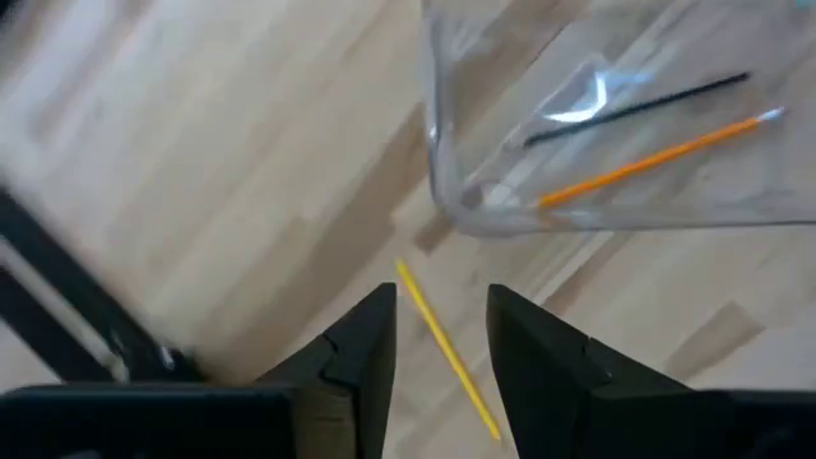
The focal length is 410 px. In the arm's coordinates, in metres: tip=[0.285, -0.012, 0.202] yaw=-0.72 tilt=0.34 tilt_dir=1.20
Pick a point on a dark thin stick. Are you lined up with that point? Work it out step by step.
Dark thin stick: pixel (570, 129)
Spot straight below the gripper: (458, 248)
Offset right in the image ≈ 0.084 m
Offset up in the image ≈ 0.089 m
Image right, in the arm's axes = (cos(yaw), sin(yaw)) = (cos(-0.72), sin(-0.72)) = (0.752, -0.659)
Image up, in the arm's axes = (-sin(yaw), cos(yaw)) = (0.659, 0.752)
Move = offset right * image right + offset up * image up = 0.084 * (0.752, -0.659) + 0.089 * (0.659, 0.752) = (0.122, 0.012) m
Target = tip + move = (0.285, -0.012) + (0.122, 0.012) = (0.407, 0.000) m
Distance to move = sqrt(0.122^2 + 0.012^2) = 0.123 m
Lined up (within 0.02 m)? 0.123 >= 0.02, so no
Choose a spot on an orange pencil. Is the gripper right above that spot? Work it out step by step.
Orange pencil: pixel (556, 198)
Spot straight below the gripper: (458, 248)
Offset right in the image ≈ 0.074 m
Offset up in the image ≈ 0.038 m
Image right, in the arm's axes = (cos(yaw), sin(yaw)) = (cos(-0.72), sin(-0.72)) = (0.752, -0.659)
Image up, in the arm's axes = (-sin(yaw), cos(yaw)) = (0.659, 0.752)
Move = offset right * image right + offset up * image up = 0.074 * (0.752, -0.659) + 0.038 * (0.659, 0.752) = (0.081, -0.020) m
Target = tip + move = (0.285, -0.012) + (0.081, -0.020) = (0.366, -0.032) m
Distance to move = sqrt(0.081^2 + (-0.020)^2) = 0.083 m
Lined up (within 0.02 m)? 0.083 >= 0.02, so no
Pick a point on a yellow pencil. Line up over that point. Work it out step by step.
Yellow pencil: pixel (403, 272)
Spot straight below the gripper: (458, 248)
Offset right in the image ≈ -0.043 m
Offset up in the image ≈ -0.019 m
Image right, in the arm's axes = (cos(yaw), sin(yaw)) = (cos(-0.72), sin(-0.72)) = (0.752, -0.659)
Image up, in the arm's axes = (-sin(yaw), cos(yaw)) = (0.659, 0.752)
Move = offset right * image right + offset up * image up = -0.043 * (0.752, -0.659) + (-0.019) * (0.659, 0.752) = (-0.045, 0.014) m
Target = tip + move = (0.285, -0.012) + (-0.045, 0.014) = (0.240, 0.002) m
Distance to move = sqrt((-0.045)^2 + 0.014^2) = 0.047 m
Lined up before the move (within 0.02 m)? 0.047 >= 0.02, so no
